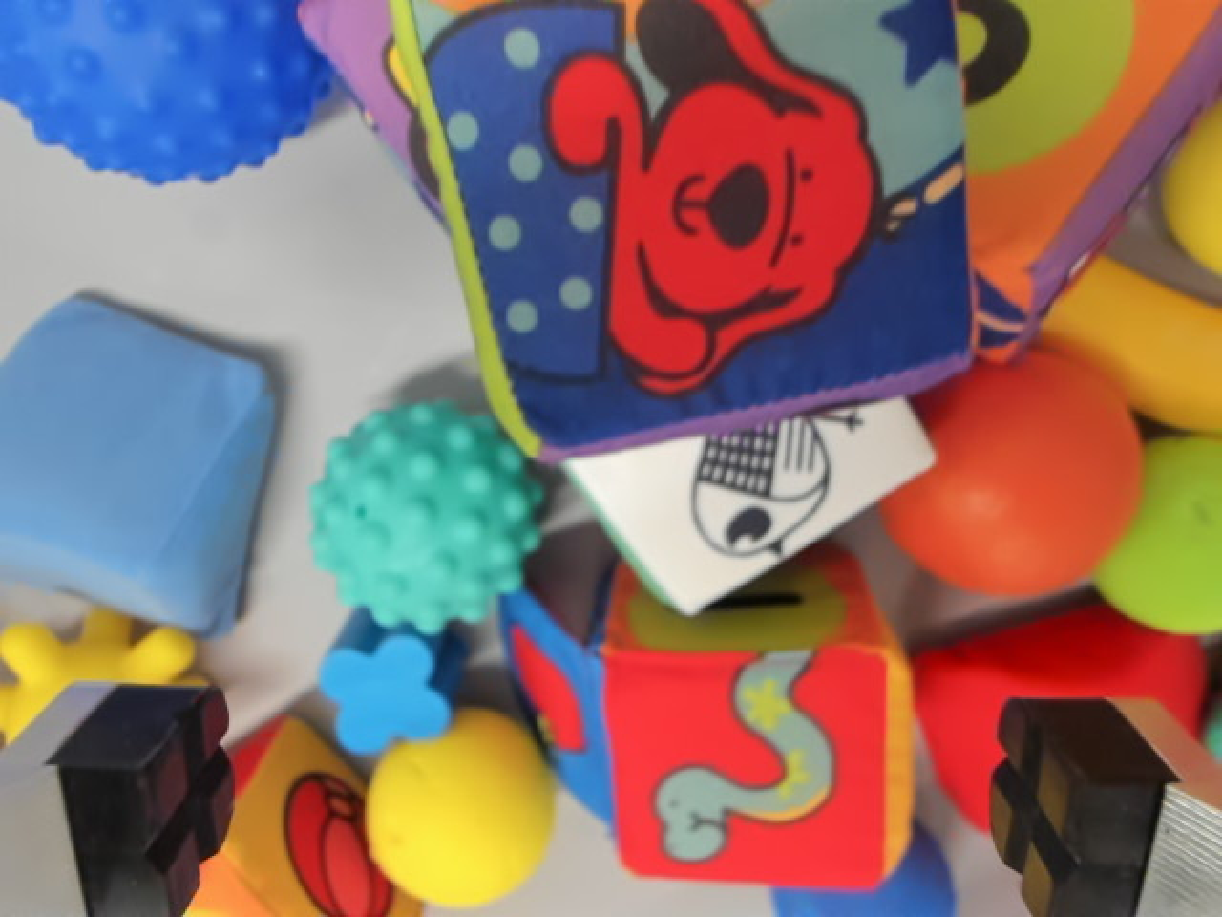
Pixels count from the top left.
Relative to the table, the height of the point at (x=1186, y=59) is 0.096 m.
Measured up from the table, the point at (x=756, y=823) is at 0.079 m.
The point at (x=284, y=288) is 0.000 m above the table.
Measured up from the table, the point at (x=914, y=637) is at 0.000 m.
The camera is 0.309 m above the table.
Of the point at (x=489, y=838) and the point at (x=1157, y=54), the point at (x=1157, y=54) is higher.
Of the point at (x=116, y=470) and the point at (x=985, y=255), the point at (x=985, y=255) is higher.
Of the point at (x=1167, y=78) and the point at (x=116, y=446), the point at (x=116, y=446) is lower.
